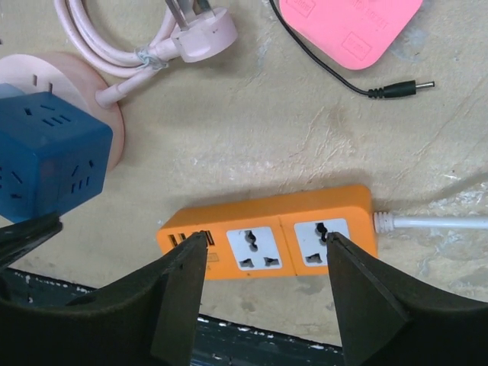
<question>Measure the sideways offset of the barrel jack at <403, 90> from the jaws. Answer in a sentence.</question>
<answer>The TCP must translate sideways to align with the barrel jack at <403, 90>, by 7.7 cm right.</answer>
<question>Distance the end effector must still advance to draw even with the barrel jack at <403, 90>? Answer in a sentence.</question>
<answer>Along the gripper's pointing direction, the barrel jack at <403, 90> lies ahead of the fingertips by 8.6 cm.</answer>
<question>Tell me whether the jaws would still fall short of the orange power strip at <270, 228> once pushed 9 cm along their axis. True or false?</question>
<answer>False</answer>
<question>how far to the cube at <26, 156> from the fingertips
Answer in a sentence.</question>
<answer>The distance separating the cube at <26, 156> from the fingertips is 13.9 cm.</answer>
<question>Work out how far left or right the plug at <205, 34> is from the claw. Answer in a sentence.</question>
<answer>The lateral shift required before the jaws line up with the plug at <205, 34> is 3.4 cm left.</answer>
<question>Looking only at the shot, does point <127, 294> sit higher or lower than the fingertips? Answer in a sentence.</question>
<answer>In the shot, point <127, 294> appears lower than the fingertips.</answer>
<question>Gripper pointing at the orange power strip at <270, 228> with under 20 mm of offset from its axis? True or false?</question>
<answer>False</answer>
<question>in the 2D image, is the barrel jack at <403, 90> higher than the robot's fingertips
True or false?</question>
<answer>True.</answer>
